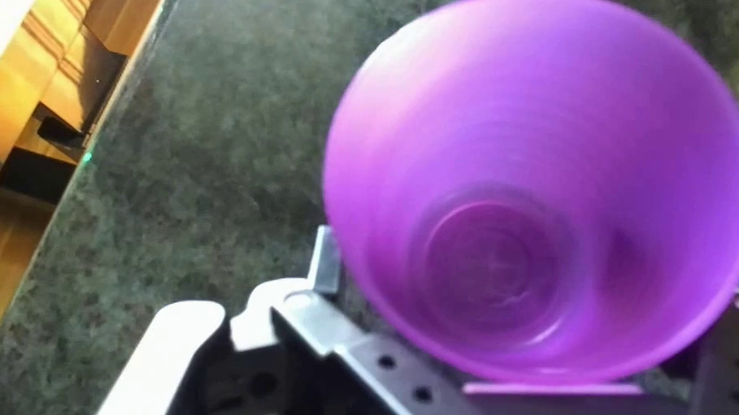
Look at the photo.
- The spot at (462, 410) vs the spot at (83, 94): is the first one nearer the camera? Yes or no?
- yes
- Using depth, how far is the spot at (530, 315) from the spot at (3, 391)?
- 16 centimeters
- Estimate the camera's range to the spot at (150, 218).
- 20 centimeters
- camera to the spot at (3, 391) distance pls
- 19 centimeters
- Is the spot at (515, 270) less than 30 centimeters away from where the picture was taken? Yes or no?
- yes
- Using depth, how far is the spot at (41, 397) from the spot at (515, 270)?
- 15 centimeters
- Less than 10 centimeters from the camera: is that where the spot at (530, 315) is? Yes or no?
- no
